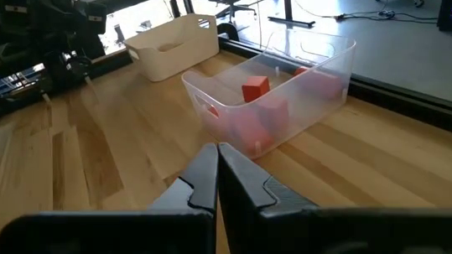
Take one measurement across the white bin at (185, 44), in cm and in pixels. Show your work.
Actual span: about 20.5 cm
Edges: (135, 64), (216, 27)
Span in the image = sqrt((216 - 135)^2 + (64 - 27)^2) = 89 px
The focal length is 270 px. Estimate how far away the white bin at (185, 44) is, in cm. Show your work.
Distance from the camera = focal length * actual span / span in the image = 270 * 20.5 / 89 = 62.2 cm
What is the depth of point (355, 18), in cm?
318.6
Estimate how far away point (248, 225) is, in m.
0.07
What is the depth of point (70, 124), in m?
0.53
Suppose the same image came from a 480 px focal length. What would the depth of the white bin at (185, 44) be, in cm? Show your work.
Distance from the camera = focal length * actual span / span in the image = 480 * 20.5 / 89 = 110.6 cm
